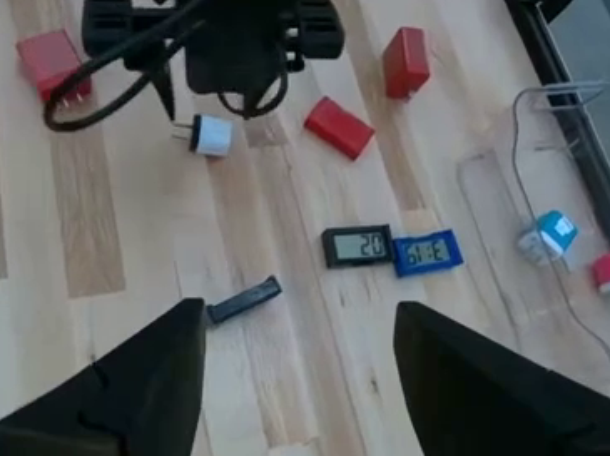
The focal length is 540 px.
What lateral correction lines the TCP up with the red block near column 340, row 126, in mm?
right 73 millimeters

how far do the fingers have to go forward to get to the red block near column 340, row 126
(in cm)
43.2 centimeters

